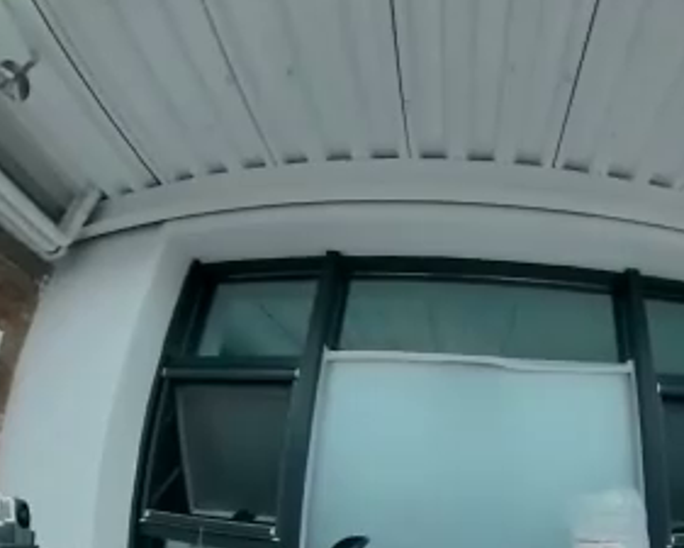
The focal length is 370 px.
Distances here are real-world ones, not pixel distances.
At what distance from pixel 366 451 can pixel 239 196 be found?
1.507 m

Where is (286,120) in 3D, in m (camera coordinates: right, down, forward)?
(-0.292, -0.743, 1.976)

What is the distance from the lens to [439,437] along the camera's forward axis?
5.096 feet

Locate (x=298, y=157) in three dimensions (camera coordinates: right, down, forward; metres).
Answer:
(-0.242, -0.611, 2.146)

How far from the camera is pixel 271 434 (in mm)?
1872

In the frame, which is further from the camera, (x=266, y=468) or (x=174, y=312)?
(x=174, y=312)

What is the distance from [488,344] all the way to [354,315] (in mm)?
768

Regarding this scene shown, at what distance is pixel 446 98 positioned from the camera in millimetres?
1664

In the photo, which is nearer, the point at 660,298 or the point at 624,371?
the point at 624,371

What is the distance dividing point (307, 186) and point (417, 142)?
1.929 ft

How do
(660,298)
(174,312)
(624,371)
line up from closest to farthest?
1. (624,371)
2. (660,298)
3. (174,312)

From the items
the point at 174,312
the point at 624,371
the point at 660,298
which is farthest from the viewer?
the point at 174,312

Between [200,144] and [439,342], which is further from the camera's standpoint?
[200,144]

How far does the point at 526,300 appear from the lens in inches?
75.79

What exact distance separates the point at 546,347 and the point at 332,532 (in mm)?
1437

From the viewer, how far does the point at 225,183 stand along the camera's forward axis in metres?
2.292

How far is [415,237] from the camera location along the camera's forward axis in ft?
6.617

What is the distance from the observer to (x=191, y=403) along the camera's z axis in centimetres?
210.9

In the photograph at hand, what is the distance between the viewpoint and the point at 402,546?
131.6cm

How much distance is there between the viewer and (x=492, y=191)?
1.788m

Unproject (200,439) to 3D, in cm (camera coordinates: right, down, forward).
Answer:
(-82.8, 83.6, 201.0)

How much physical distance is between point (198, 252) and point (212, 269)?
0.158 meters

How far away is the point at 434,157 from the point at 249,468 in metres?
1.832
